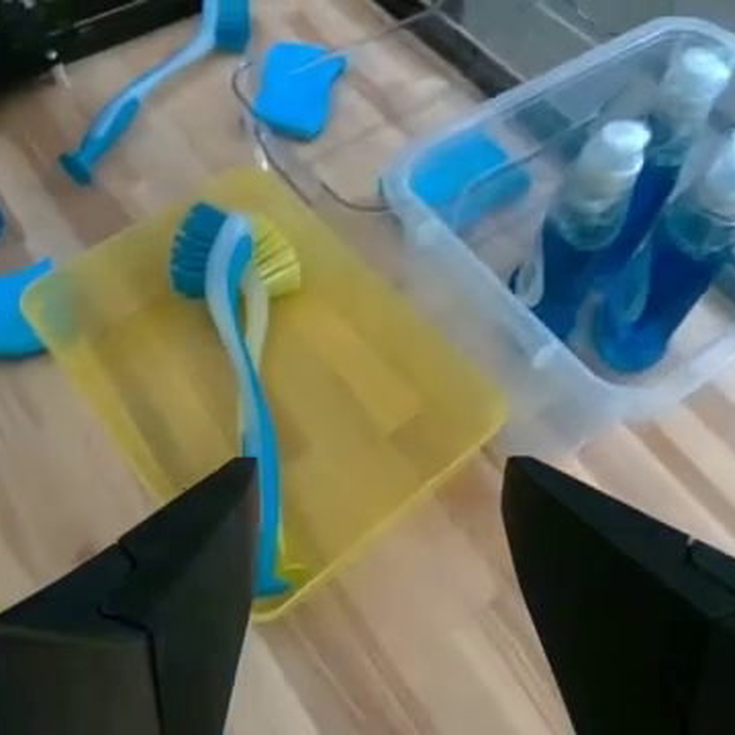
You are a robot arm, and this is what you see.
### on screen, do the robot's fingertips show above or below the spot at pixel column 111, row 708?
above

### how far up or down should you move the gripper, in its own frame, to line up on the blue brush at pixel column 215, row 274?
down by 4 cm

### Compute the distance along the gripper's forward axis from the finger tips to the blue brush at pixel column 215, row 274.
33 cm

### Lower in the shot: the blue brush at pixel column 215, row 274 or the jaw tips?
the jaw tips

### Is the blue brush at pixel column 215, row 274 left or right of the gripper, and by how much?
left by 9 cm

